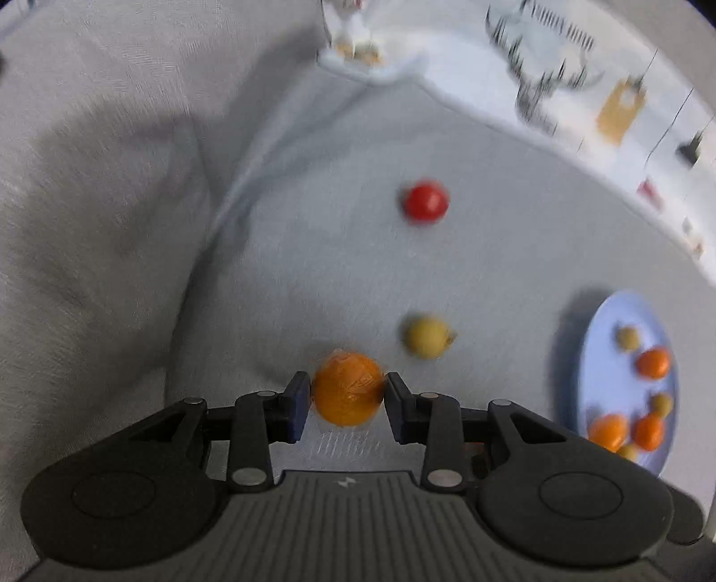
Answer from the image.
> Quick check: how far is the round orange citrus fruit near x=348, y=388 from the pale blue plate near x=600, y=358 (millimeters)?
I'd say 252 millimeters.
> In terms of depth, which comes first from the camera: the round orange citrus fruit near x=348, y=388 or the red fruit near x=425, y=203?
Closer: the round orange citrus fruit
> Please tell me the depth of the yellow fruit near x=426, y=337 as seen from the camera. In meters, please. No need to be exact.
0.20 meters, roughly.
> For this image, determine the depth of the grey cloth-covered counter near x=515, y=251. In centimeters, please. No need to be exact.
26 centimeters from the camera.
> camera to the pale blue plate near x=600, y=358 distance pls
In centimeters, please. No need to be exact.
Roughly 24 centimeters.
